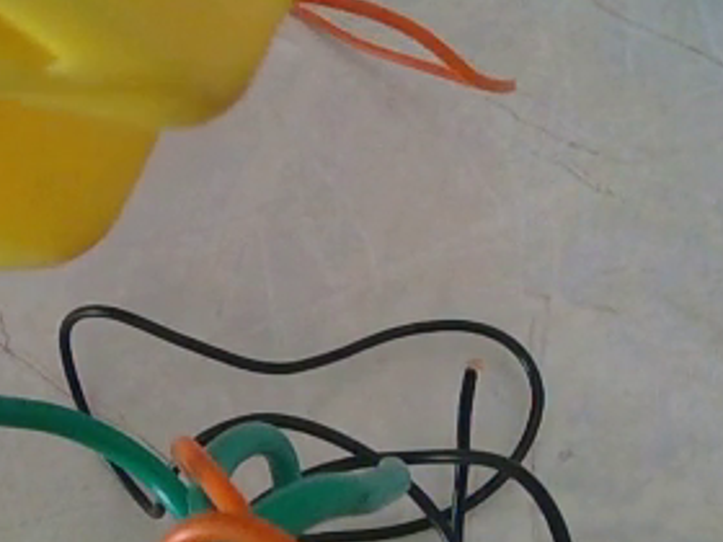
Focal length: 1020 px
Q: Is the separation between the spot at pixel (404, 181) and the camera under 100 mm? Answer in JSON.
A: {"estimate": false}
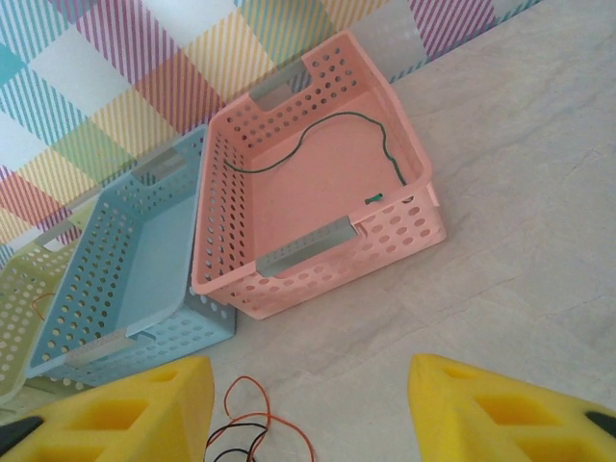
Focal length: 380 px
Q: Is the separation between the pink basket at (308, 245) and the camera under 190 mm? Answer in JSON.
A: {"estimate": false}
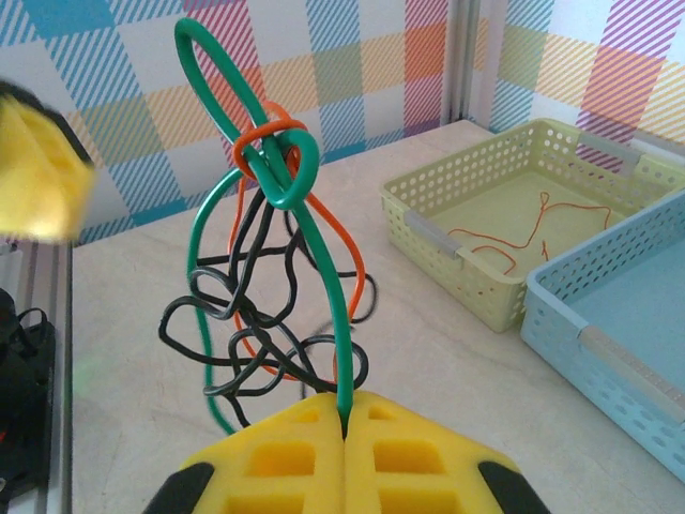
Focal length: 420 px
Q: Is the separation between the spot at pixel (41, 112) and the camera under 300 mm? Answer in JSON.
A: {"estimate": true}
